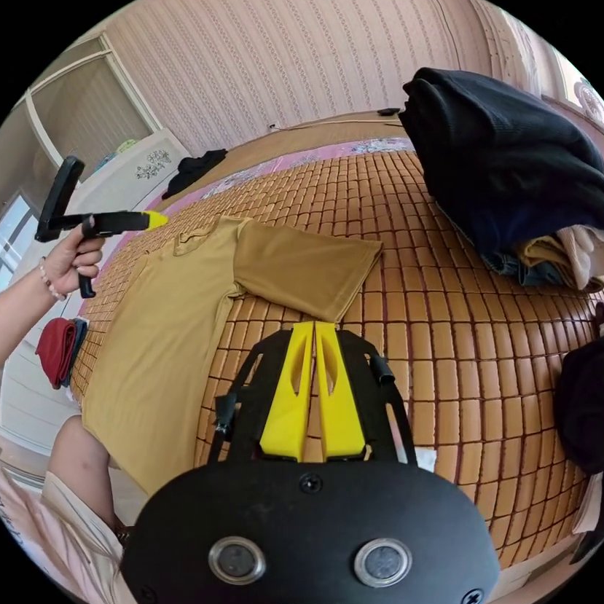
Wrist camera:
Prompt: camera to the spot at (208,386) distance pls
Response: approximately 21.3 cm

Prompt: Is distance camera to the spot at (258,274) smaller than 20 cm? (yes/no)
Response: no

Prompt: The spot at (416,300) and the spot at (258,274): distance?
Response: approximately 21.1 cm

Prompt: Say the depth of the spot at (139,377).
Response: approximately 26.4 cm

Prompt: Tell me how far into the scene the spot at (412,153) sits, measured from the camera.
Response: approximately 40.5 cm

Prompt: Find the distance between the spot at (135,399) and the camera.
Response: approximately 24.1 cm

